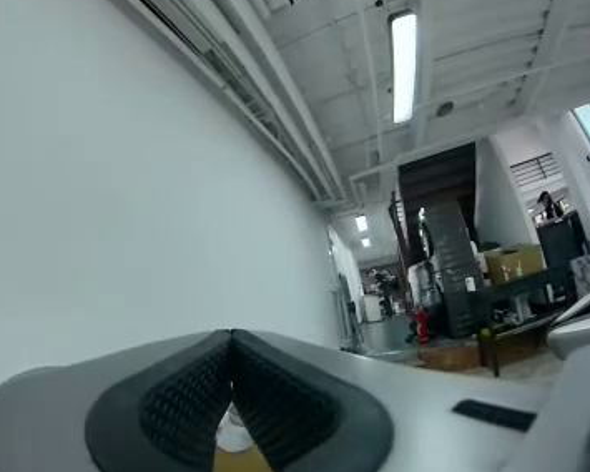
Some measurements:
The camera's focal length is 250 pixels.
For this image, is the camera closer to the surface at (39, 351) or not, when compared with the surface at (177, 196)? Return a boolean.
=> True
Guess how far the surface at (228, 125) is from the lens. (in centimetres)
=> The surface at (228, 125) sits about 167.0 centimetres away.
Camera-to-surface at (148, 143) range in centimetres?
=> Roughly 85.4 centimetres from the viewpoint.
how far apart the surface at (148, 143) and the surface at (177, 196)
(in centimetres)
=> Roughly 25.7 centimetres.
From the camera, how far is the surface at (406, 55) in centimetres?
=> Close to 155.0 centimetres.
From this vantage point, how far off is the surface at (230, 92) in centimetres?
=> I'd estimate 152.5 centimetres.
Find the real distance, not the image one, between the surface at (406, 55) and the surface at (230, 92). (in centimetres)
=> Around 130.6 centimetres, point to point.
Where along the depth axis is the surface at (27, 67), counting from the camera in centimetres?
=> The depth is 36.1 centimetres.
